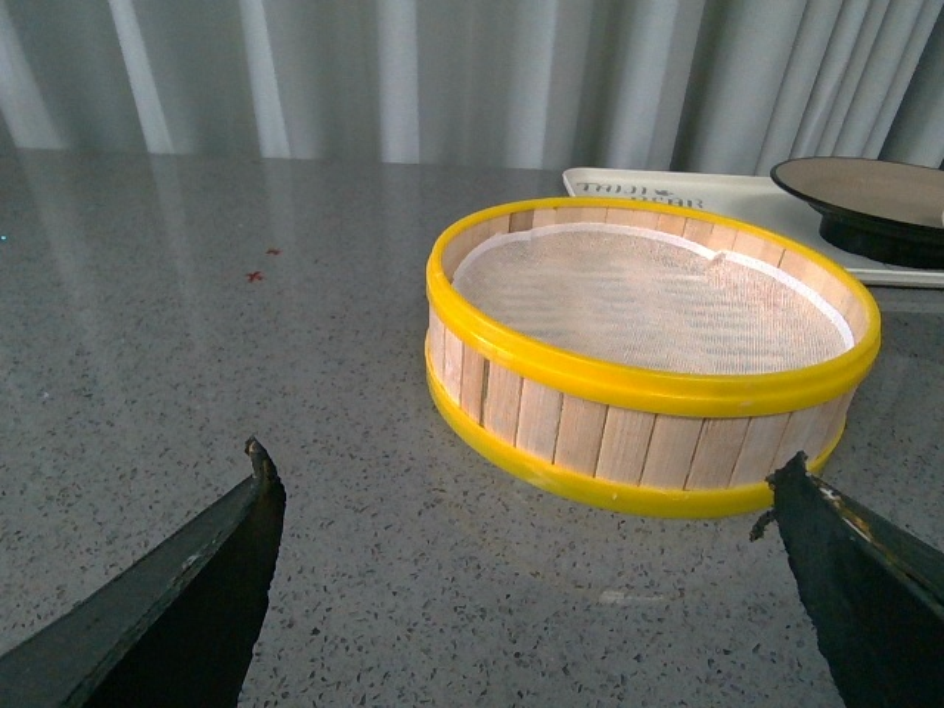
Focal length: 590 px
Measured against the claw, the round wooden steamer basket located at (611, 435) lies right.
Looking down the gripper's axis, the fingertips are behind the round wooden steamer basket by 10.2 centimetres.
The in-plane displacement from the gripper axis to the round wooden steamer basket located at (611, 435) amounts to 4.4 centimetres to the right and 6.6 centimetres down.
